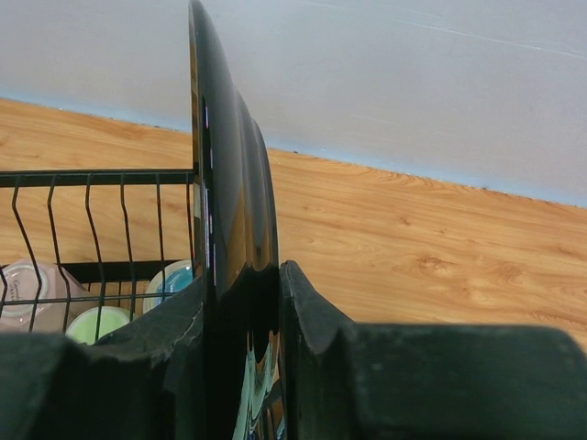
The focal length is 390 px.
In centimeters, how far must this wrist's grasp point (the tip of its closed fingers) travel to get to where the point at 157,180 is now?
17.1

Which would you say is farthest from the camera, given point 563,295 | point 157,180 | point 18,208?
point 563,295

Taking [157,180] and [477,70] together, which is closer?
[157,180]

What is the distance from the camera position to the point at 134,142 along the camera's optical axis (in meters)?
0.59

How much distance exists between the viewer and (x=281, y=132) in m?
0.60

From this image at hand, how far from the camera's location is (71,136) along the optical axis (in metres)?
0.58

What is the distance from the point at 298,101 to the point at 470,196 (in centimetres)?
31.5

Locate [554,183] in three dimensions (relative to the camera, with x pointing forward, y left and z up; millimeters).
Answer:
(634, -407, 57)

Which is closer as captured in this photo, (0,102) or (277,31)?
(277,31)

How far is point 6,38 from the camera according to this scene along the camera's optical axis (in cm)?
50.3

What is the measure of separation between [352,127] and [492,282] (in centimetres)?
29.6

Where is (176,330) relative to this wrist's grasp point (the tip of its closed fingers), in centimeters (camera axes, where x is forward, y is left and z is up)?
(-7.0, 0.9, -0.5)

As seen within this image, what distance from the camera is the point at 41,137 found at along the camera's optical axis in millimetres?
565

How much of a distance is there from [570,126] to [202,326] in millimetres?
613

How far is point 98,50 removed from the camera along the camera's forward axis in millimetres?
508

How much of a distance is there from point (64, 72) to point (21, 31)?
69mm

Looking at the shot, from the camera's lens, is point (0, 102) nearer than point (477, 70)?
No

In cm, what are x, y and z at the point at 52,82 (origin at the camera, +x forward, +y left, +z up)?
(56.2, 36.0, 20.6)

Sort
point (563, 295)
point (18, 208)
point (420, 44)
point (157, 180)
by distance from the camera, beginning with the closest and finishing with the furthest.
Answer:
point (157, 180) < point (420, 44) < point (18, 208) < point (563, 295)

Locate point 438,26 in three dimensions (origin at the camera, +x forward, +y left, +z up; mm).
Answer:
(439, -159, 214)

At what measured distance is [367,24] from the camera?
44.4 centimetres

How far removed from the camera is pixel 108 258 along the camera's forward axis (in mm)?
491

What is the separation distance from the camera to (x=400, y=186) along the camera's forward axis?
62.8cm

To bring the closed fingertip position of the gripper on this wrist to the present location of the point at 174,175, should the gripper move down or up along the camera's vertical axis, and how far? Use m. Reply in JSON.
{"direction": "up", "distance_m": 0.050}

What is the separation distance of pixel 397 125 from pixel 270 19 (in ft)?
0.76

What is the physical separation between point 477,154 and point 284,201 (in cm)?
29.6

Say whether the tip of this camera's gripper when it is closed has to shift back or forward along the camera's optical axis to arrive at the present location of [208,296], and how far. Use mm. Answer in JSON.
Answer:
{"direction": "back", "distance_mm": 49}
